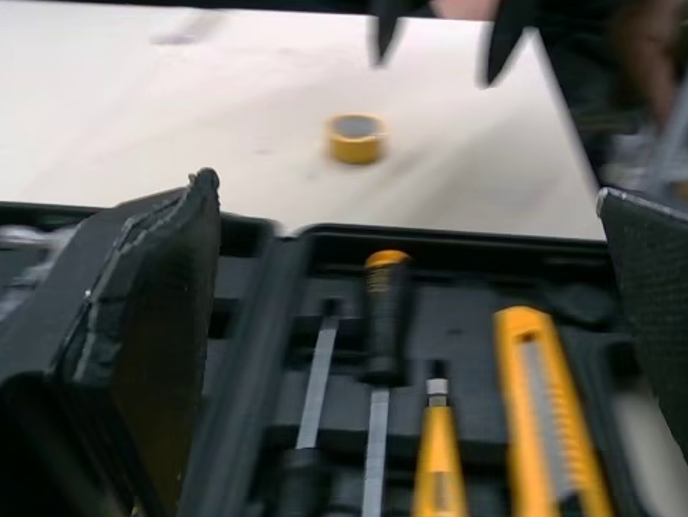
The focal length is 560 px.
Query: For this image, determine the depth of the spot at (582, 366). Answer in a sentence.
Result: The spot at (582, 366) appears at a camera distance of 241 mm.
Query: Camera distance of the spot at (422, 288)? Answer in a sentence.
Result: Seen from the camera, the spot at (422, 288) lies at a depth of 280 mm.
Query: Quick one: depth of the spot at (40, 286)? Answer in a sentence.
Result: The depth of the spot at (40, 286) is 63 mm.
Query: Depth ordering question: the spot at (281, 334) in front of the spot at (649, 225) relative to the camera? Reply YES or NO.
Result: NO.
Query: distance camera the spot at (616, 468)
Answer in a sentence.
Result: Looking through the camera, the spot at (616, 468) is about 200 mm away.
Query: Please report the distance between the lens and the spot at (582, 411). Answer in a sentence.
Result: The photo places the spot at (582, 411) at a depth of 226 mm.
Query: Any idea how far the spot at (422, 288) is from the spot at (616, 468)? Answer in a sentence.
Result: Between the spot at (422, 288) and the spot at (616, 468), the distance is 119 mm.
